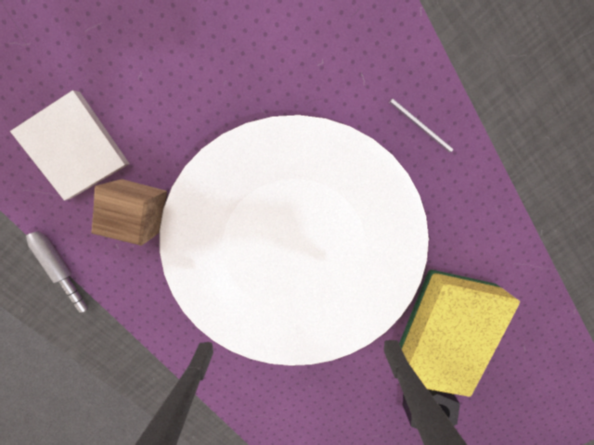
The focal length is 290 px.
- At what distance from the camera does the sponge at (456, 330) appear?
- about 207 millimetres
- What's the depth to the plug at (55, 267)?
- about 208 millimetres
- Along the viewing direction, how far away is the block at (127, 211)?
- about 175 millimetres
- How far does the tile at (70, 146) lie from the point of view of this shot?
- about 188 millimetres
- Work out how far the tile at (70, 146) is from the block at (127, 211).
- about 63 millimetres
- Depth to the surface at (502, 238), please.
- about 215 millimetres
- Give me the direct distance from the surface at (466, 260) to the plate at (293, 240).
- about 132 millimetres
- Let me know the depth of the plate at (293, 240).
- about 210 millimetres
